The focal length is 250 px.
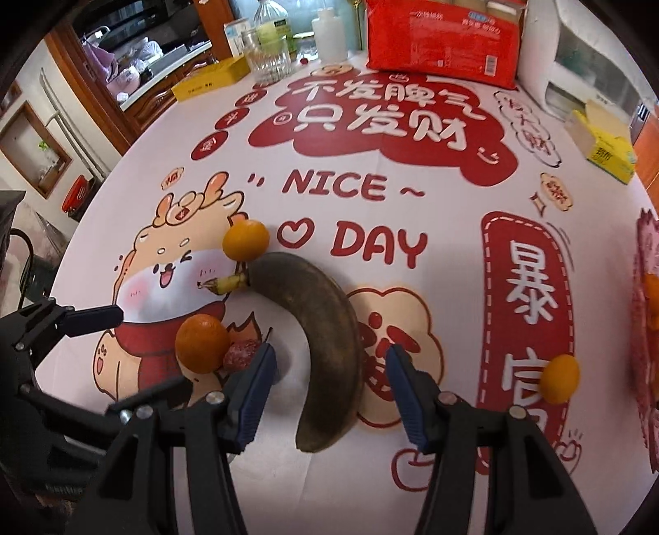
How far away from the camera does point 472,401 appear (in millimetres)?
131

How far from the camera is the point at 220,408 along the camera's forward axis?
0.072m

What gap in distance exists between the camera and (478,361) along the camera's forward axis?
14.0cm

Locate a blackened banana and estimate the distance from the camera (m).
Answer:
[325,329], 0.134 m

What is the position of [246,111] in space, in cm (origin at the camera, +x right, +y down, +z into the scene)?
(-12.7, -26.1, 30.3)

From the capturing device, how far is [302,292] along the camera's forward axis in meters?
0.146

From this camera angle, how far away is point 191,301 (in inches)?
7.33

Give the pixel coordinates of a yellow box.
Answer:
(210, 80)

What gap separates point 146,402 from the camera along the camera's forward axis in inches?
3.36

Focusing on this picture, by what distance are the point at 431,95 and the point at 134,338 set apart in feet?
1.550

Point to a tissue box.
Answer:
(606, 144)

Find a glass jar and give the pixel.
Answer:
(270, 58)

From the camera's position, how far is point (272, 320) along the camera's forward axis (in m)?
0.171

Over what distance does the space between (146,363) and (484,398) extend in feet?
0.873

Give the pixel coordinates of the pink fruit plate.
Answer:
[639,290]

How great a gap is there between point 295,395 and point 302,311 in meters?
0.056

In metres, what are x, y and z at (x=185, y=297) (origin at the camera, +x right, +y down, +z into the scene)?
(-0.123, 0.012, 0.188)

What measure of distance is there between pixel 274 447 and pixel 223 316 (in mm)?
102

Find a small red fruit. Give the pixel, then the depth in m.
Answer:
[243,354], 0.135 m

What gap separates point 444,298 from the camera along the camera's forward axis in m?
0.160

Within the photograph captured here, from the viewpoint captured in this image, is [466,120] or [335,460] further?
[466,120]

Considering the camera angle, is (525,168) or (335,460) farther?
(525,168)
